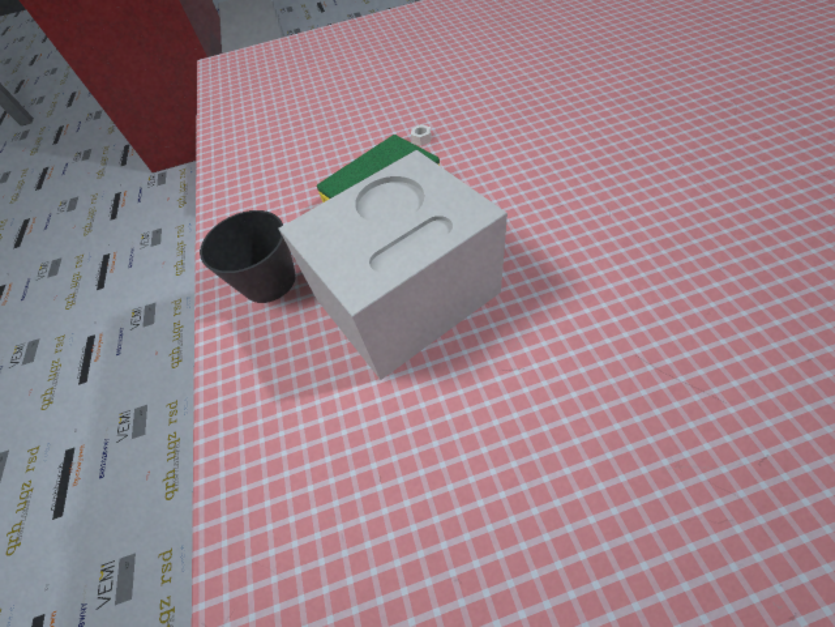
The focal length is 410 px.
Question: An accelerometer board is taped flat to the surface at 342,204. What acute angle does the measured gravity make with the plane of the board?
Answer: 90 degrees

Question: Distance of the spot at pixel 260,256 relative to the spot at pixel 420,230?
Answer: 166 millimetres

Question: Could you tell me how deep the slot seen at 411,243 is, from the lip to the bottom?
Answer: 3 millimetres

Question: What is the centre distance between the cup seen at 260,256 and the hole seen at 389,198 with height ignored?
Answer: 115 millimetres

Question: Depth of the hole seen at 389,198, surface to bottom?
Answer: 5 millimetres

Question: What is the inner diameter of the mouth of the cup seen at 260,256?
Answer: 59 millimetres

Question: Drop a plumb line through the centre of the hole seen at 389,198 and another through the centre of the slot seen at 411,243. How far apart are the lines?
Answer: 42 millimetres

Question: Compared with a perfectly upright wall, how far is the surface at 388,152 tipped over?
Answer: 90 degrees

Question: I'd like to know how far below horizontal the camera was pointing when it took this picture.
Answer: 55 degrees

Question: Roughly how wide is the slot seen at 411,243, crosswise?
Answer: 18 millimetres

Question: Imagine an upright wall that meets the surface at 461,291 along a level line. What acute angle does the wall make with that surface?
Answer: 0 degrees

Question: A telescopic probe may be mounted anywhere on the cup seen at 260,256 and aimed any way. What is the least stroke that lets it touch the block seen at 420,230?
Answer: 19 millimetres

